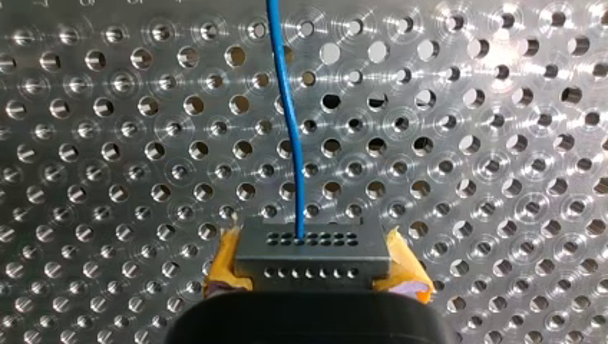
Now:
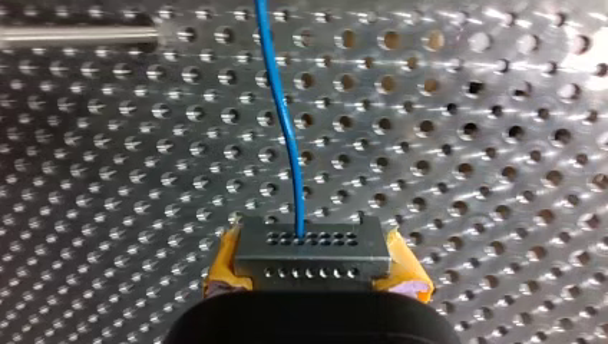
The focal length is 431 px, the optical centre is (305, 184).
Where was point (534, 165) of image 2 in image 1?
[355, 178]
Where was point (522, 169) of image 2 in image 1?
[345, 183]
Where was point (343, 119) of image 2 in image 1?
[154, 147]
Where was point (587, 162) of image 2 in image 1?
[405, 170]
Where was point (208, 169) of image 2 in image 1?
[10, 217]
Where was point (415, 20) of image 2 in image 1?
[208, 35]
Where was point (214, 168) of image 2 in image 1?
[17, 215]
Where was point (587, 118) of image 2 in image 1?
[396, 125]
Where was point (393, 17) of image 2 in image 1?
[184, 33]
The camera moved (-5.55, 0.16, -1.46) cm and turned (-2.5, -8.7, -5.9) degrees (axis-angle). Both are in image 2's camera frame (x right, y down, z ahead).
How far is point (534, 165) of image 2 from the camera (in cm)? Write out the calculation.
Same point in image 1: (355, 178)
Lens distortion: small
With the camera's turn undone = (355, 178) rotated by (2.5, 8.7, 5.9) degrees = (424, 167)
Shift in x = 424 − 534 = -110 px
Pixels from centre = 424 − 305 = 119 px
Depth = (focal length × move right − pixels from centre × move ahead) / shift = (431 × (-5.55) − 119 × (-1.46)) / (-110) = (-2392.05 − (-173.74)) / (-110) = -2218.31 / (-110) = 20.2 cm
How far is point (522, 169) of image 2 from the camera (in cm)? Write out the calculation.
Same point in image 1: (345, 183)
Lens distortion: small
With the camera's turn undone = (345, 183) rotated by (2.5, 8.7, 5.9) degrees = (413, 172)
Shift in x = 413 − 522 = -109 px
Pixels from centre = 413 − 305 = 108 px
Depth = (focal length × move right − pixels from centre × move ahead) / shift = (431 × (-5.55) − 108 × (-1.46)) / (-109) = (-2392.05 − (-157.68)) / (-109) = -2234.37 / (-109) = 20.5 cm
